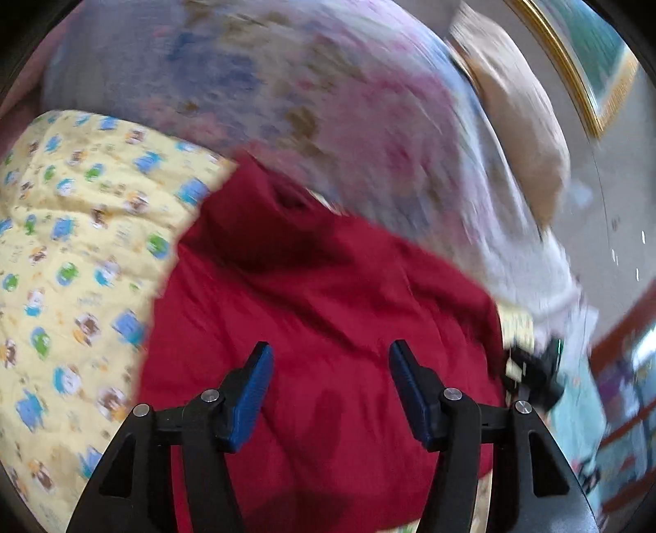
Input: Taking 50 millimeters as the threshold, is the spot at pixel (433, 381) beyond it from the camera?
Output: yes
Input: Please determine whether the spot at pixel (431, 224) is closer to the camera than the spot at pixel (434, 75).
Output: no
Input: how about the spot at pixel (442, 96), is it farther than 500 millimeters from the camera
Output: no
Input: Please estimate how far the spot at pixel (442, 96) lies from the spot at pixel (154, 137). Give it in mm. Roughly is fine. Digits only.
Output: 430
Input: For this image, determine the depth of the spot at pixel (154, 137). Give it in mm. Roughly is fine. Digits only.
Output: 266
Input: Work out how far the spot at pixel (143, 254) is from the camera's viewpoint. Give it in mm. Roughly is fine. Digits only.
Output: 240
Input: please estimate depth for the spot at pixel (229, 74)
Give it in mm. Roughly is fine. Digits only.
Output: 238
